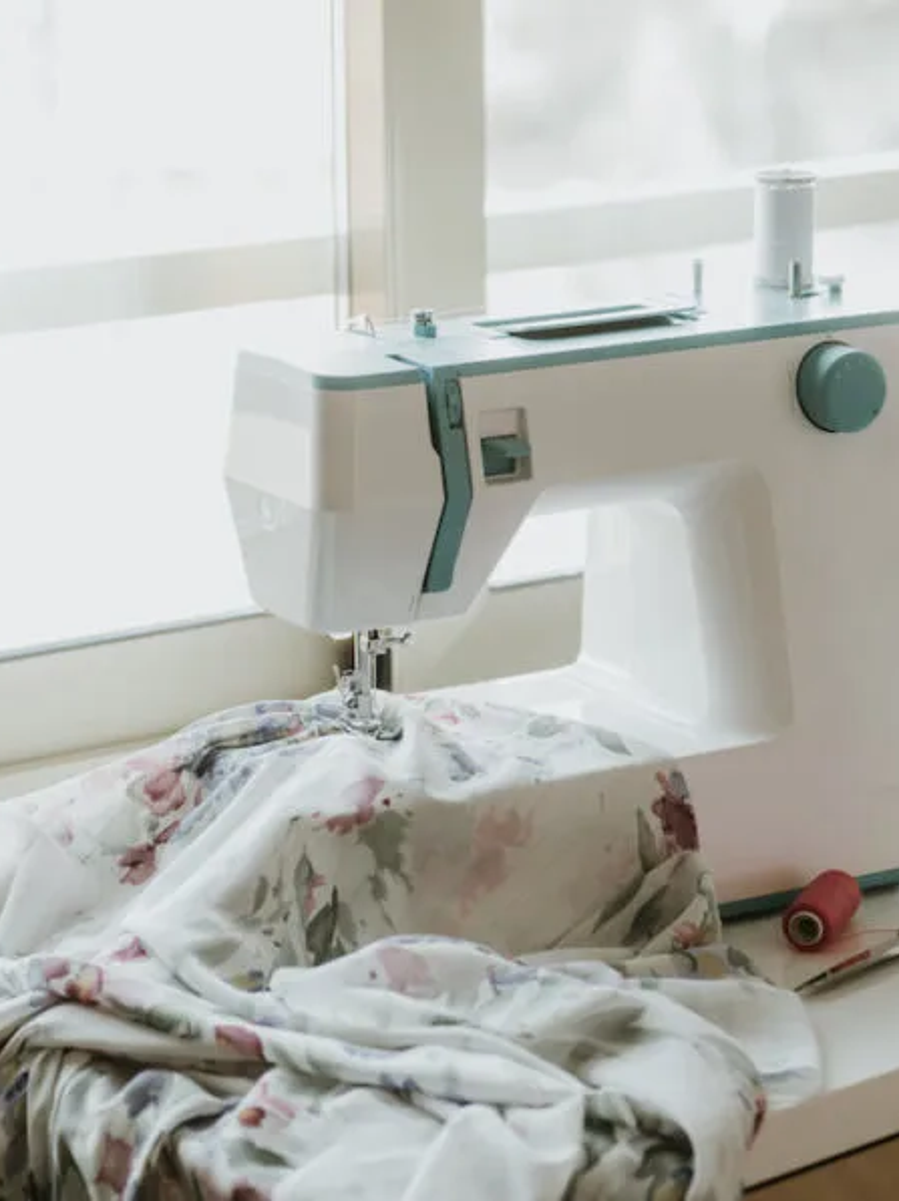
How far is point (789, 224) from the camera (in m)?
1.358
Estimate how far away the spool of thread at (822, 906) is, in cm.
128.8
